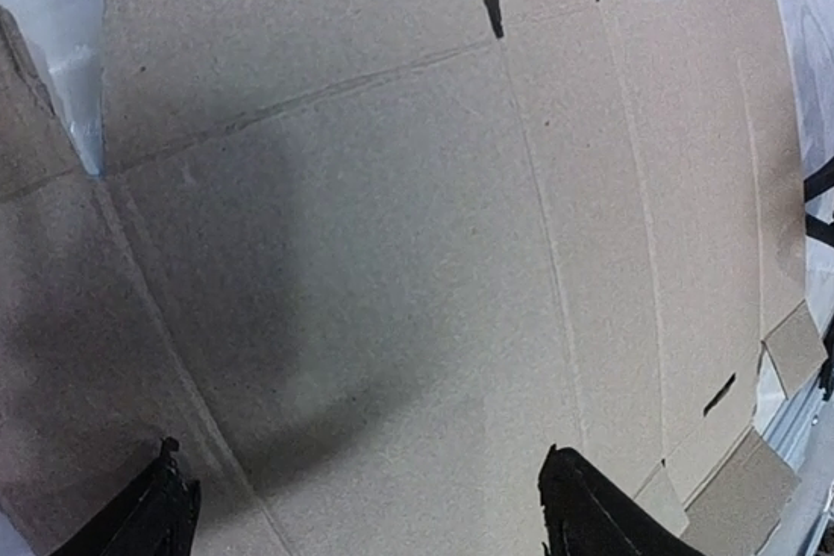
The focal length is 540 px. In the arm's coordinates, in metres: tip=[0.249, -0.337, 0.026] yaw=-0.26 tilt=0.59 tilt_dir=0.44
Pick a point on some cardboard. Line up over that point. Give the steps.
Cardboard: pixel (391, 250)
Spot straight below the gripper: (326, 443)
Error right in the picture ≈ 0.016 m
Error up in the picture ≈ 0.041 m
Picture right, in the arm's axes = (cos(yaw), sin(yaw)) = (cos(-0.26), sin(-0.26)) = (0.966, -0.257)
Picture up, in the arm's axes = (-sin(yaw), cos(yaw)) = (0.257, 0.966)
Move = error right * picture right + error up * picture up = 0.016 * (0.966, -0.257) + 0.041 * (0.257, 0.966) = (0.026, 0.035) m
New position = tip + move = (0.249, -0.337) + (0.026, 0.035) = (0.275, -0.302) m
Distance to move = sqrt(0.026^2 + 0.035^2) = 0.044 m
Lined up already (within 0.02 m)? 0.044 >= 0.02, so no
